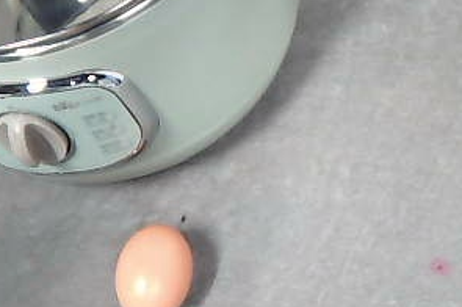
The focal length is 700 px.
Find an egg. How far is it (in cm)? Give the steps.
Location: (154, 274)
Opposite edges: (115, 274), (194, 274)
Size in pixels = 194 - 115 = 79 px
Actual size ≈ 4.4 cm
Distance = focal length · actual size / size in pixels = 700 · 4.4 / 79 = 39.0 cm
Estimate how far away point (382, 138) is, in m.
0.43
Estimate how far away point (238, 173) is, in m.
0.44
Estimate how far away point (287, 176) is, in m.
0.43
